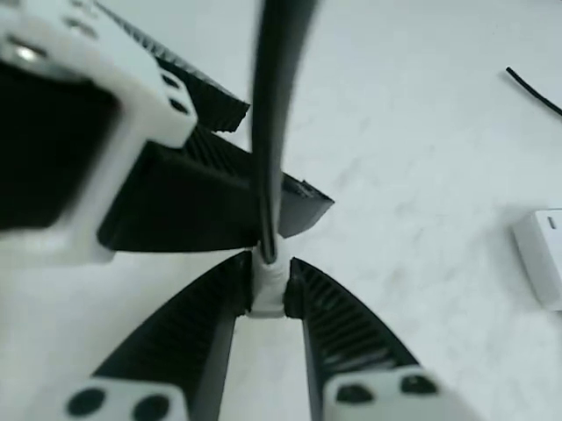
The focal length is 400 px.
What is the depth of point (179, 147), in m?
0.084
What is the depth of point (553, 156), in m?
0.253
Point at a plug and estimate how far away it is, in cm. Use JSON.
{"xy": [268, 285], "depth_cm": 12.3}
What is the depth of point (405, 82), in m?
0.294
